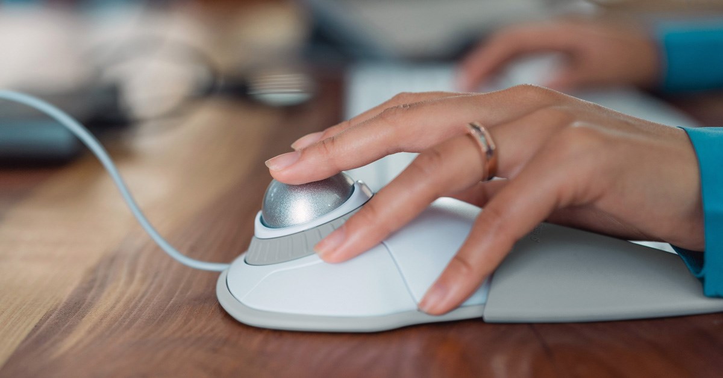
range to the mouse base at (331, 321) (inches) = 18.4
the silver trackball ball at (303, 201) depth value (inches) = 20.0
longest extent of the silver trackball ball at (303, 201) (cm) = 5.1
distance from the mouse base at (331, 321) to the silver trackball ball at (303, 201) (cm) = 7.2
